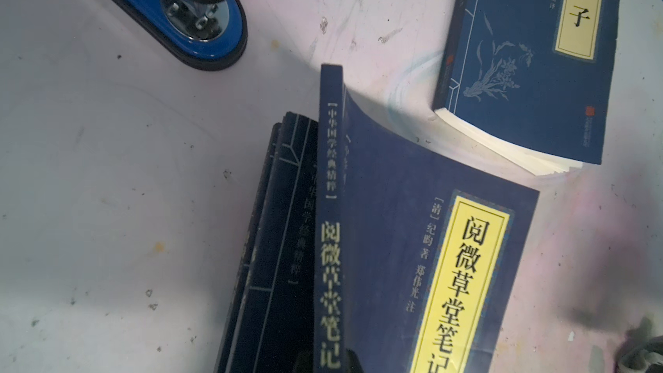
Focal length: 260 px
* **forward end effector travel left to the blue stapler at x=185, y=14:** 3.0 inches.
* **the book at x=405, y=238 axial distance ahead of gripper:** 1.5 inches.
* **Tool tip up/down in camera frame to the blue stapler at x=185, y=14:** Up.
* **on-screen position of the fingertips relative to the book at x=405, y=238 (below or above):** Below.
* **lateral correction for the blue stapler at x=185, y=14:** Left by 2.4 inches.
